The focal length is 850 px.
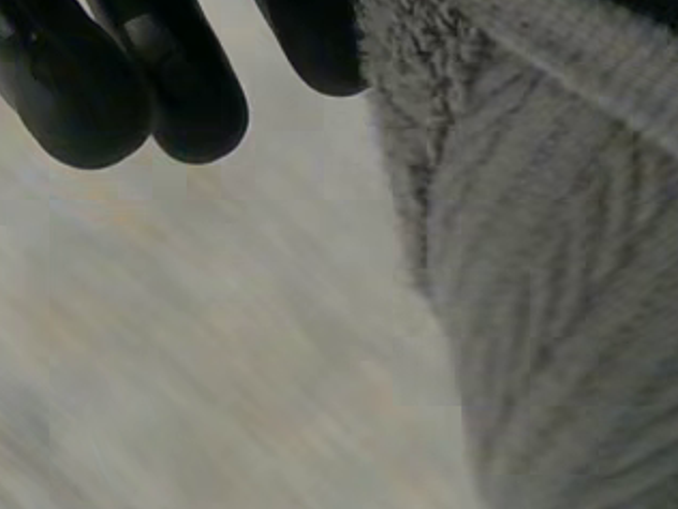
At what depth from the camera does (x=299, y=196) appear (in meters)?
0.591

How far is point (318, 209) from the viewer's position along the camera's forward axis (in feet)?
1.940

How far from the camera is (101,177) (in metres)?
0.584

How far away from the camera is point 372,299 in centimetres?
59.4

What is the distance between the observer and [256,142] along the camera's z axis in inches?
23.20

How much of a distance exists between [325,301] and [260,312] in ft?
0.149

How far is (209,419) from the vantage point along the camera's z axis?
593mm

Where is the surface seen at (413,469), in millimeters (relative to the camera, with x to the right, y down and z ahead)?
(51, 147, 597)

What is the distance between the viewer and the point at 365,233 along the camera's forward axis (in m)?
0.592

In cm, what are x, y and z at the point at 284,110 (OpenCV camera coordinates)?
(-3.9, -10.2, 58.9)

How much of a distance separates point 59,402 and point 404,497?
0.246m

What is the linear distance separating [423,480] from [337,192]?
0.207 meters

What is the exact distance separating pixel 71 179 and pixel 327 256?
0.611 feet

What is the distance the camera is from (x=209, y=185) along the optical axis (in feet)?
1.930

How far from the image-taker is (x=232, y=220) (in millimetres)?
590

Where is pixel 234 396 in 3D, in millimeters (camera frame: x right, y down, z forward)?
(-72, 97, 593)
